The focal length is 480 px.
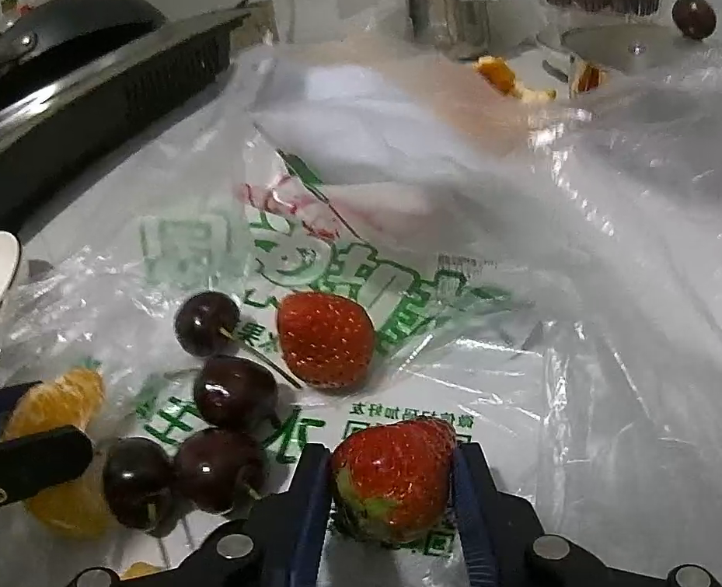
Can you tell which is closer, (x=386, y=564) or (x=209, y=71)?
(x=386, y=564)

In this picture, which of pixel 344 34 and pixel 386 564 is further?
pixel 344 34

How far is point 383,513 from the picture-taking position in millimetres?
103

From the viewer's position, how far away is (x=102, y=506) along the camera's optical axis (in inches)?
5.10

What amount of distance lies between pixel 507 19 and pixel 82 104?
16.31 inches

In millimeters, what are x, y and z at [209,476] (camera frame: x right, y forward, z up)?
(-44, 124, -51)

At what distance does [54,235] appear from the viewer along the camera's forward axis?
304 mm

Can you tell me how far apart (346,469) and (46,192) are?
388 millimetres

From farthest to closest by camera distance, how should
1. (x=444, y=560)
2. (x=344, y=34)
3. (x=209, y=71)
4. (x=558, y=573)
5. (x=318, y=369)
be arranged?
(x=344, y=34) > (x=209, y=71) > (x=318, y=369) > (x=444, y=560) > (x=558, y=573)

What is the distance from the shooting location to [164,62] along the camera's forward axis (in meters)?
0.400

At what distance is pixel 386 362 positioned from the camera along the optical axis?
17.1cm

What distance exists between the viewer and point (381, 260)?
0.623ft

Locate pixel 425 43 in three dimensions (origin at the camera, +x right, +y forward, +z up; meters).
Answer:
(0.063, 0.446, 0.260)

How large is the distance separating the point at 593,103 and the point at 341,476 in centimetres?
10.3

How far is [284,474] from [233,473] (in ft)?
0.078

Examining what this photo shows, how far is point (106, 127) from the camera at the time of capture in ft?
1.255

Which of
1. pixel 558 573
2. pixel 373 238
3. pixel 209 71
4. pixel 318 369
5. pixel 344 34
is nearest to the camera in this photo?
pixel 558 573

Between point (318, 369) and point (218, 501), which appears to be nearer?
point (218, 501)

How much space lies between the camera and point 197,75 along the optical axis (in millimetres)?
466

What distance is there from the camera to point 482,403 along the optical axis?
0.153 m

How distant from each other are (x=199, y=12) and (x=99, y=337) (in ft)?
1.957

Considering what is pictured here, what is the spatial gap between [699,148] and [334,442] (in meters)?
0.133

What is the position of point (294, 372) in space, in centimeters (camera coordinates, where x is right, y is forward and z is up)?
(-2.3, 16.0, -2.7)
